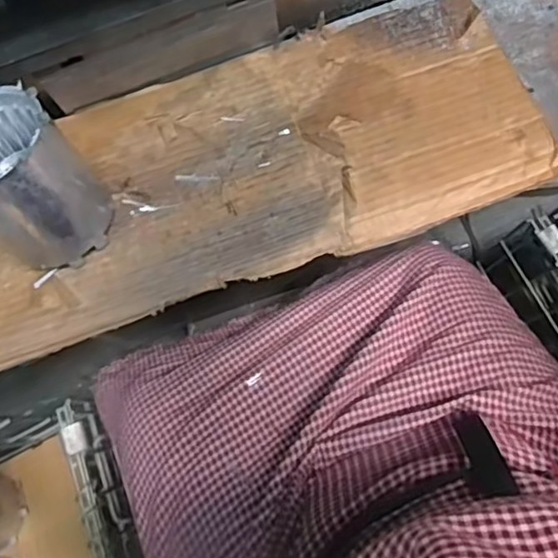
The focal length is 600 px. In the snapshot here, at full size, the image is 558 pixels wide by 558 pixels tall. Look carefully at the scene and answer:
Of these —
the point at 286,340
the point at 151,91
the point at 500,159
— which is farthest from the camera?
the point at 286,340

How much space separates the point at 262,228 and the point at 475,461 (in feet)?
0.797

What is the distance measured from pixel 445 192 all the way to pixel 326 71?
0.158m

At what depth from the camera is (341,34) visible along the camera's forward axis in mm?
535

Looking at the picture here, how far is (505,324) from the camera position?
623 millimetres

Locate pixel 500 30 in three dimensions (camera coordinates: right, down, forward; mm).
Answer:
(211, -235, 525)

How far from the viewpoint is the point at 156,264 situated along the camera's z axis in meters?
0.499

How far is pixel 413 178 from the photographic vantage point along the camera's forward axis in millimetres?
489

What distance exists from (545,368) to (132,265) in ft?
1.300

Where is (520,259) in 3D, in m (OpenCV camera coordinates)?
(0.355, -0.032, 0.869)

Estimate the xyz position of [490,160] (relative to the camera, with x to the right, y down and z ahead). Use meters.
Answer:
(0.178, -0.101, 0.484)

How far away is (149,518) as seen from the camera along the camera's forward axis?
62.6 centimetres

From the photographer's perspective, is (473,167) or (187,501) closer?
(473,167)

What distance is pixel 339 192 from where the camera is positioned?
0.494 m

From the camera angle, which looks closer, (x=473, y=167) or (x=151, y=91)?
(x=473, y=167)

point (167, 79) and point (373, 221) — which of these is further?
point (167, 79)

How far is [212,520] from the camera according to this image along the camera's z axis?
588 mm

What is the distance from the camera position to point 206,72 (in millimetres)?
540

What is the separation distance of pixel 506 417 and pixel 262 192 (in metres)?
0.292

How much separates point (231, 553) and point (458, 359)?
26.4cm

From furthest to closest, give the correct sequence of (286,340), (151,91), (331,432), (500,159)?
(286,340)
(331,432)
(151,91)
(500,159)

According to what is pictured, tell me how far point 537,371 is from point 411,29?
1.137 ft

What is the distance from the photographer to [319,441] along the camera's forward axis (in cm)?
59.3
